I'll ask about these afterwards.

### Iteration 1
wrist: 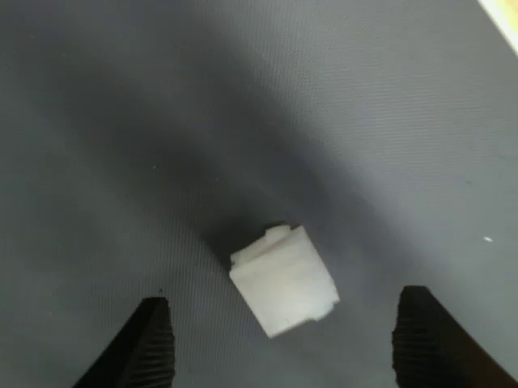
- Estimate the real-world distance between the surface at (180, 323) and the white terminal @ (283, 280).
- Approx. 1.5 in
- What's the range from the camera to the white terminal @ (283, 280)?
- Approx. 5.5 in

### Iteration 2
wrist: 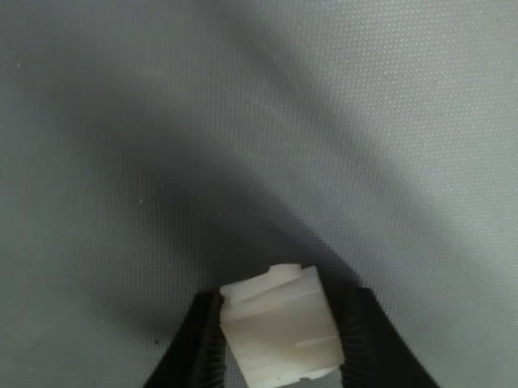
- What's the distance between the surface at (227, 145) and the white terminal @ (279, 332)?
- Approx. 1.7 in
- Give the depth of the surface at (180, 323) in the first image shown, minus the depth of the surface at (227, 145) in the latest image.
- 2.0 in
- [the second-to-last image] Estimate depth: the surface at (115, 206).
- Approx. 5.5 in

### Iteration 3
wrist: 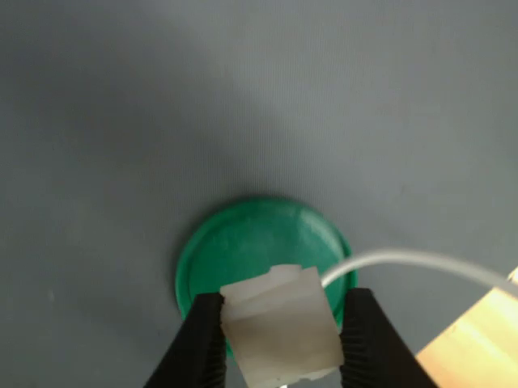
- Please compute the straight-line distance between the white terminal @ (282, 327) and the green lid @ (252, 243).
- Approx. 4.5 in
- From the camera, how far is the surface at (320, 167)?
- Approx. 8.7 in

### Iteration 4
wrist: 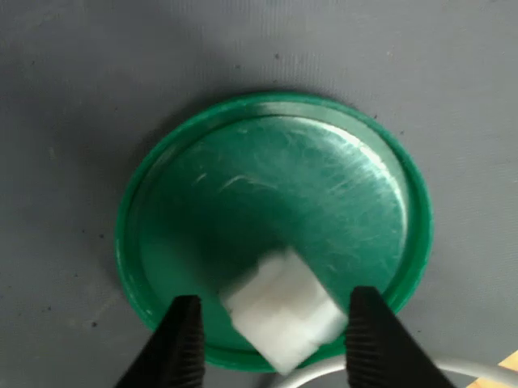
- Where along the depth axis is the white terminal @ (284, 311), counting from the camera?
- Approx. 5.5 in
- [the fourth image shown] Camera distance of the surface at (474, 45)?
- Approx. 4.8 in
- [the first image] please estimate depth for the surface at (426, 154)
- Approx. 5.3 in
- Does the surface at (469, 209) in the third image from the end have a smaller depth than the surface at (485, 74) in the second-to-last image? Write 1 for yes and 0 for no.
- 1
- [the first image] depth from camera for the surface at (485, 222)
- Approx. 5.6 in
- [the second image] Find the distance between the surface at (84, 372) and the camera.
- Approx. 5.1 in
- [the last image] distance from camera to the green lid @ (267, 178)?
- Approx. 5.2 in
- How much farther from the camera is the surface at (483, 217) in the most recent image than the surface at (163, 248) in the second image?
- 1.2 in
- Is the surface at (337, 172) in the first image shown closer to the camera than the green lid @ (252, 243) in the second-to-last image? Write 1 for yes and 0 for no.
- 1
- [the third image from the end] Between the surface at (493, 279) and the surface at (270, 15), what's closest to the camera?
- The surface at (270, 15)
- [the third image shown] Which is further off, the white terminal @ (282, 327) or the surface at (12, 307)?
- The surface at (12, 307)
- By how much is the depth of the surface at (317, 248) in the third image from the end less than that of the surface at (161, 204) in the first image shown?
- 1.1 in
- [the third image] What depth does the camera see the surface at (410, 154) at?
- Approx. 8.7 in
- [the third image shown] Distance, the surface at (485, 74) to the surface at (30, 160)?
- Approx. 7.8 in
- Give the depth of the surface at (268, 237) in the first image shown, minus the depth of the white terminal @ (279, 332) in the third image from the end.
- 1.2 in
